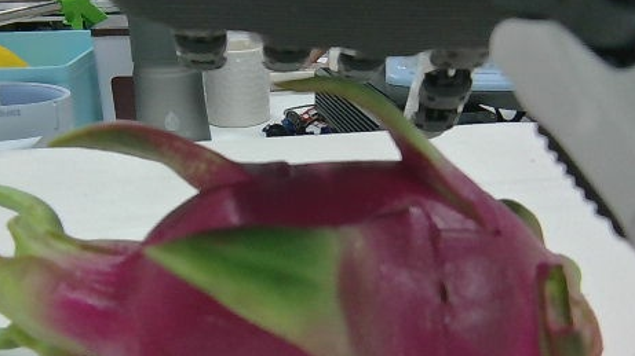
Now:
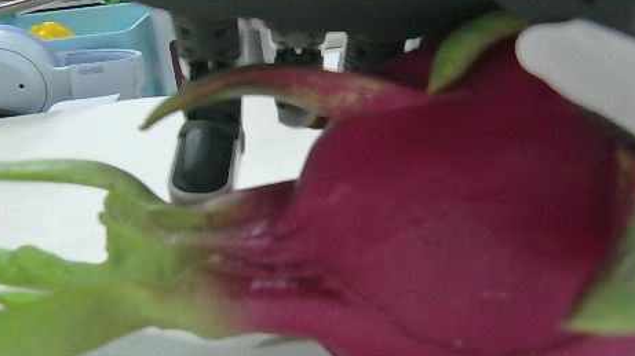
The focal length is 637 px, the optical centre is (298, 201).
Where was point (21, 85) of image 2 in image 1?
out of view
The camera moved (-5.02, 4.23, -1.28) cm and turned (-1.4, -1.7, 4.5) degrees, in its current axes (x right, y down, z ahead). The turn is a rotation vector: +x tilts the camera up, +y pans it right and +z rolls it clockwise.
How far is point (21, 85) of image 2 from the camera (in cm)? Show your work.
Same point in image 1: out of view, so can't triangulate
Depth ≈ 48.8 cm
